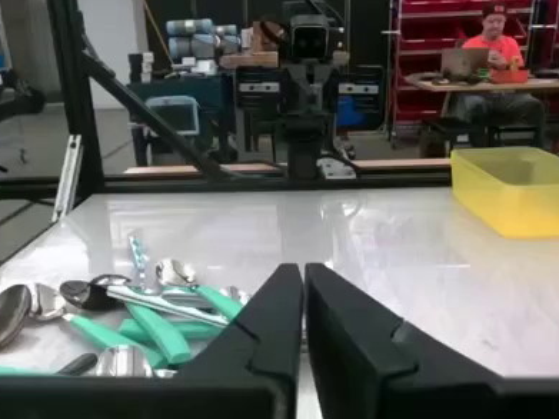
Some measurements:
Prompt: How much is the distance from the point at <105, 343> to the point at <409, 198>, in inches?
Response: Roughly 19.6 in in a straight line.

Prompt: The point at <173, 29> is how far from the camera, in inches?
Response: It's 107.7 in away.

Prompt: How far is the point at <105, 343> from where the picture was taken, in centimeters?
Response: 36.7 cm, roughly.

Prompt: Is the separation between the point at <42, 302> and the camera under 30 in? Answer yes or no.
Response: Yes.

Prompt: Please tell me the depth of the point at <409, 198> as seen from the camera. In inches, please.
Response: It's about 28.0 in away.

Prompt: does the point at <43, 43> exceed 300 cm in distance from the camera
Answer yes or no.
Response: Yes.

